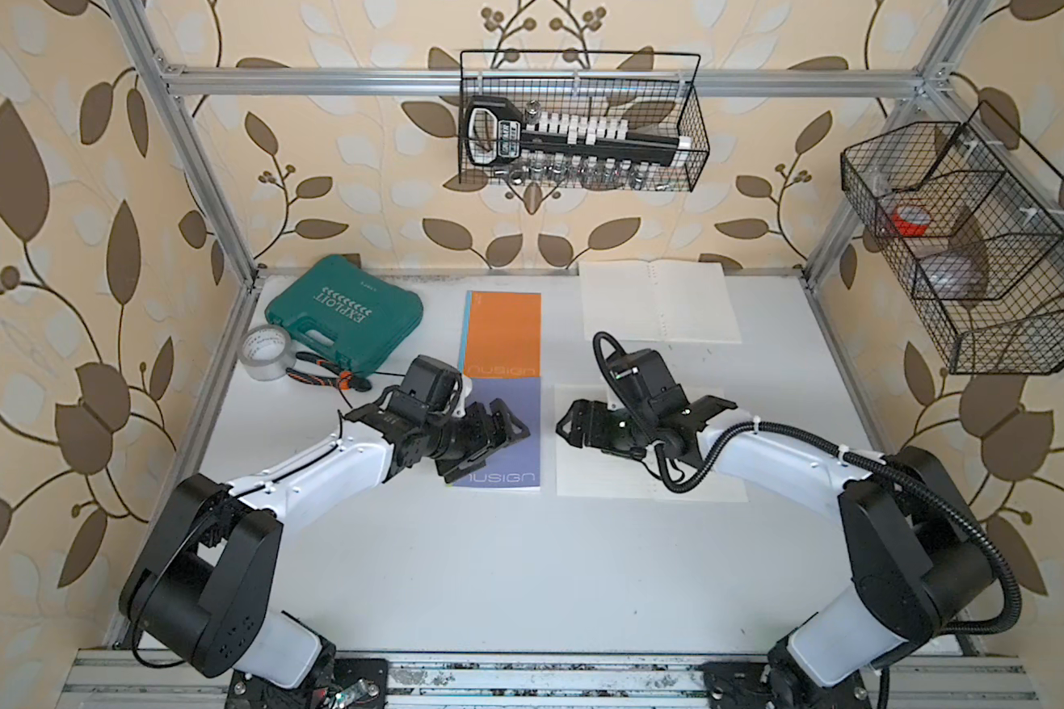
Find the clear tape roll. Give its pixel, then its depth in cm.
(267, 351), 110.3 cm
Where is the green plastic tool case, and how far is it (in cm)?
(334, 310), 110.6 cm
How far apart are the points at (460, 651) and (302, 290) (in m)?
0.694
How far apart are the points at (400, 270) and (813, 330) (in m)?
0.836
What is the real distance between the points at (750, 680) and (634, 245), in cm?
77.0
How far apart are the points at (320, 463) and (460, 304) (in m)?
0.657
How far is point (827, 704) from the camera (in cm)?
68.9
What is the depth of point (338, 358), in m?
1.045
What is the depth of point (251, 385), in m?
1.073
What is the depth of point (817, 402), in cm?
103.5
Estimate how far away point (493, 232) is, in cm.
119.5
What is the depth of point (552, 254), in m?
1.237
